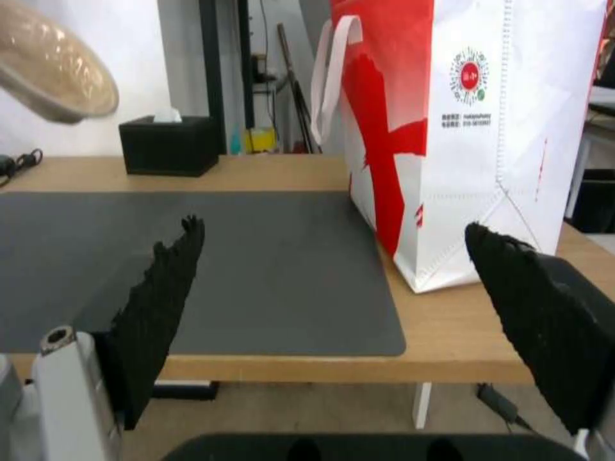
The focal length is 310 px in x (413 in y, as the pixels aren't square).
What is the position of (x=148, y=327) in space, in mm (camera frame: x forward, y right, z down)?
(85, -44, 20)

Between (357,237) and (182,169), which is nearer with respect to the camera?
(357,237)

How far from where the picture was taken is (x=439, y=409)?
1.199m

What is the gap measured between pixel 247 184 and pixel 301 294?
36.3cm

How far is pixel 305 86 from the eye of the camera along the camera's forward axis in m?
2.929

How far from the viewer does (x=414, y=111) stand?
1.148 feet

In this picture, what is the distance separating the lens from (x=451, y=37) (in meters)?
0.329

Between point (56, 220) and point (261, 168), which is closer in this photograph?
point (56, 220)

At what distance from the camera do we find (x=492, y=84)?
344 millimetres

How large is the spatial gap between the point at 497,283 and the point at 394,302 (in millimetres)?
297

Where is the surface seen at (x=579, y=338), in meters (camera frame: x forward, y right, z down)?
(0.080, 0.071, 0.021)

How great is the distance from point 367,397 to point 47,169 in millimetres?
1212

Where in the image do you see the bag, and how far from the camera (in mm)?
(474, 127), 352 mm

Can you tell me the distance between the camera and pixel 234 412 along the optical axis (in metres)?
1.219

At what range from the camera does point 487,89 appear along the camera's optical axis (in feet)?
1.130

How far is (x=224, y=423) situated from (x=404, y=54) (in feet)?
3.845

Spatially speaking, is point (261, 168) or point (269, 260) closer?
point (269, 260)

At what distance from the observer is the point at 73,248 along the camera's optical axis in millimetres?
502
